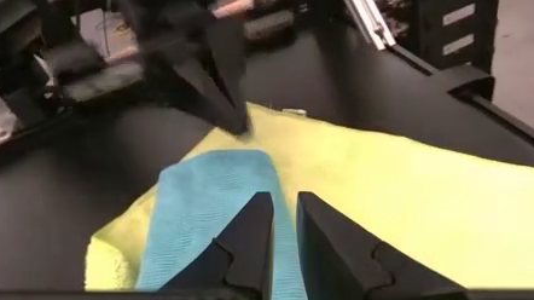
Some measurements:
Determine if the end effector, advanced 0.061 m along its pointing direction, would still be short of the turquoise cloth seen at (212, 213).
Yes
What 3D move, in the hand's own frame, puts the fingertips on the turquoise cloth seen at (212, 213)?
0.033 m left, 0.062 m down, 0.108 m forward
